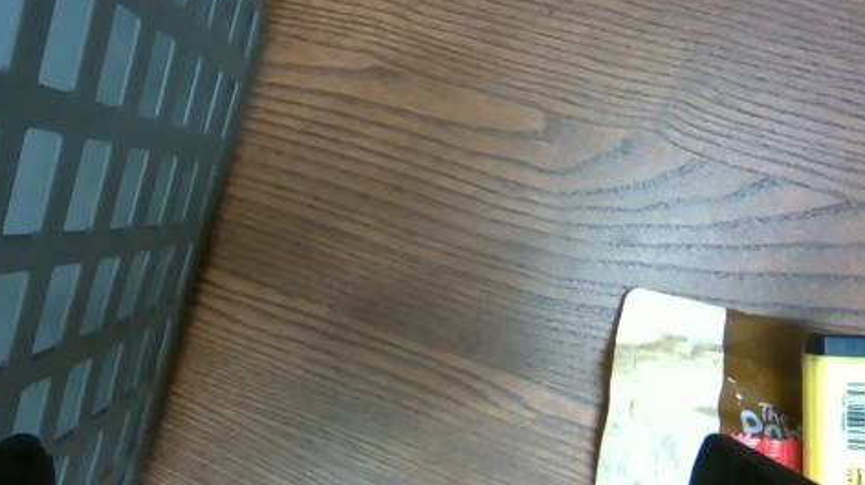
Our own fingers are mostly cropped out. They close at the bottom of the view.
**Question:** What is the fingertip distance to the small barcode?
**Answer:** The distance from the fingertips to the small barcode is 226 mm.

